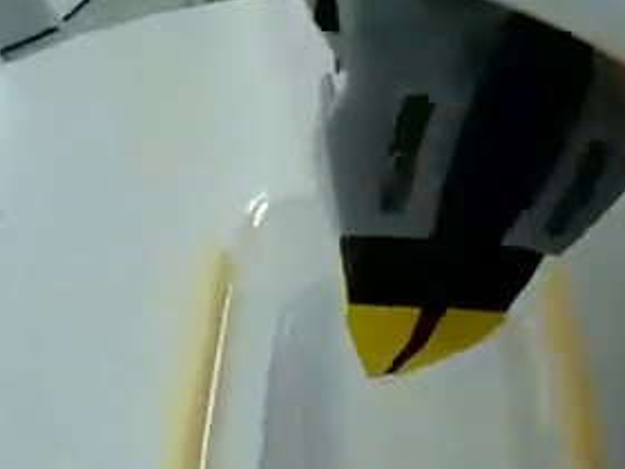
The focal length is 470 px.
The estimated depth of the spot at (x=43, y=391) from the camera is 26cm.
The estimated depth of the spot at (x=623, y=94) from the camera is 8cm.
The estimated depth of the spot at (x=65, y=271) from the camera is 32cm.
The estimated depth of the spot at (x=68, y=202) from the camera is 38cm.
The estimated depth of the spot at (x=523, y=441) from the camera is 20cm.
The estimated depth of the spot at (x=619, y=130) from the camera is 9cm.
